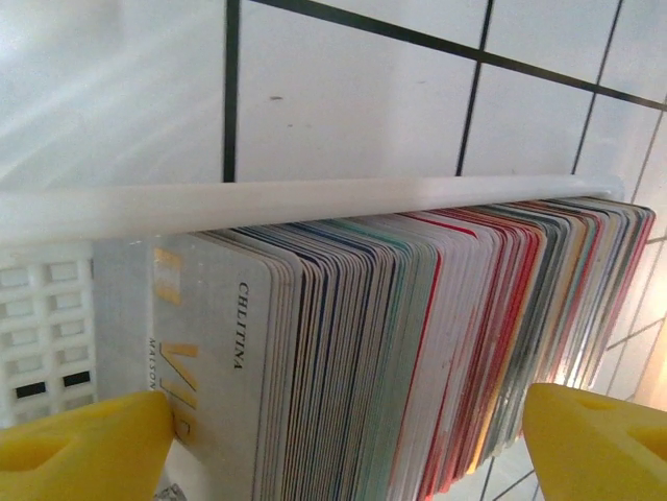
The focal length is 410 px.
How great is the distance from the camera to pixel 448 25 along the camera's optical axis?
14.4cm

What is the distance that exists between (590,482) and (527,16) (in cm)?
17.1

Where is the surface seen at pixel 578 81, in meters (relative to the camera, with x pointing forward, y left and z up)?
(0.203, -0.122, 0.086)

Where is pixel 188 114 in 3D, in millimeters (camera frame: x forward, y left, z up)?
(103, 37, 35)

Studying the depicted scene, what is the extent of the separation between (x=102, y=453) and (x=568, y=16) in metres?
0.229

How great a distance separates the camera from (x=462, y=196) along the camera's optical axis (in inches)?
4.35

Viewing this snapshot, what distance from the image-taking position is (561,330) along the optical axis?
141 mm

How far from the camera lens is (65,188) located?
9.3 cm

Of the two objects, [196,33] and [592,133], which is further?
[592,133]

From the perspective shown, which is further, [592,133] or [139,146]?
[592,133]

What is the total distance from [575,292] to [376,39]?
106 millimetres

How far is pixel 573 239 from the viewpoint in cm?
12.5

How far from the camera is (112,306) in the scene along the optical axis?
0.099 m

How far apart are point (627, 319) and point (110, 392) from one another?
0.425m

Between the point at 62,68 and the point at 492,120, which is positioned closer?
the point at 62,68

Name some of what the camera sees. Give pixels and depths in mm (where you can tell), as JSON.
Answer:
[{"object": "white slotted tray", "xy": [42, 313], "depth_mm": 96}, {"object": "credit cards", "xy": [396, 344]}]

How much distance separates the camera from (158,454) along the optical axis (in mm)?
87

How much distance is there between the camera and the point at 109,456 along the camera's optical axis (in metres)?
0.070
